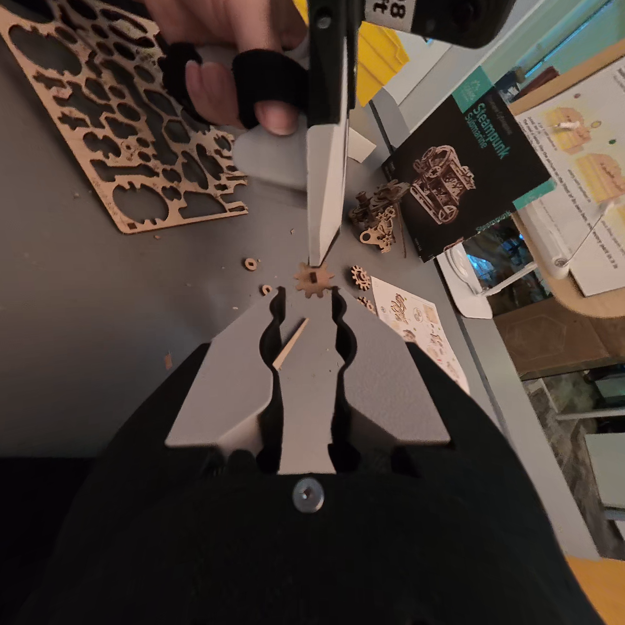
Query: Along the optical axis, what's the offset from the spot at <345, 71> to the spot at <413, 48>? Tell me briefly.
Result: Estimated 2448 millimetres.
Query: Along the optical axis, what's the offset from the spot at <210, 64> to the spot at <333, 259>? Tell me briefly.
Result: Estimated 135 millimetres.
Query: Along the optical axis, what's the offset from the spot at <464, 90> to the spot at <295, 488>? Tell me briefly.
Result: Estimated -307 millimetres.
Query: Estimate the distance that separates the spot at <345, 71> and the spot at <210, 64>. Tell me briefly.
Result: Around 76 millimetres, point to point.
